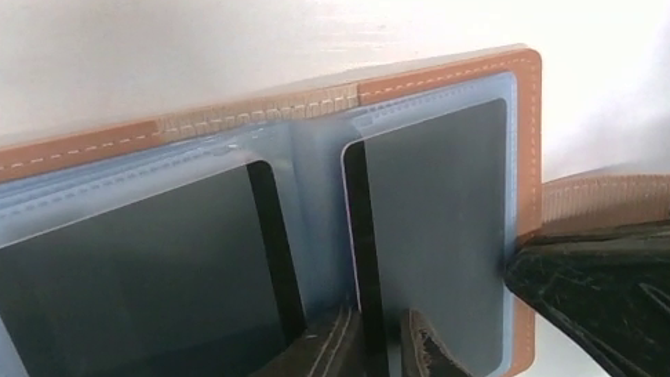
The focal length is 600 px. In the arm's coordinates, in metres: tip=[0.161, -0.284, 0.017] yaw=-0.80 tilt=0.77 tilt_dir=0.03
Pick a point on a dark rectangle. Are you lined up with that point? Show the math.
Dark rectangle: pixel (148, 298)
Where the gripper would land, going straight down: (367, 309)
Gap right in the image ≈ -0.051 m
Gap up in the image ≈ 0.015 m
Image right, in the arm's axes = (cos(yaw), sin(yaw)) = (cos(-0.80), sin(-0.80)) = (0.697, -0.717)
Image up, in the arm's axes = (-sin(yaw), cos(yaw)) = (0.717, 0.697)
Move = gap right × image right + gap up × image up = -0.051 × (0.697, -0.717) + 0.015 × (0.717, 0.697) = (-0.025, 0.047) m
Goal = tip + move = (0.161, -0.284) + (-0.025, 0.047) = (0.136, -0.237) m
Length of the move = √((-0.025)² + 0.047²) = 0.053 m
Lined up (within 0.02 m)? 0.053 ≥ 0.02, so no
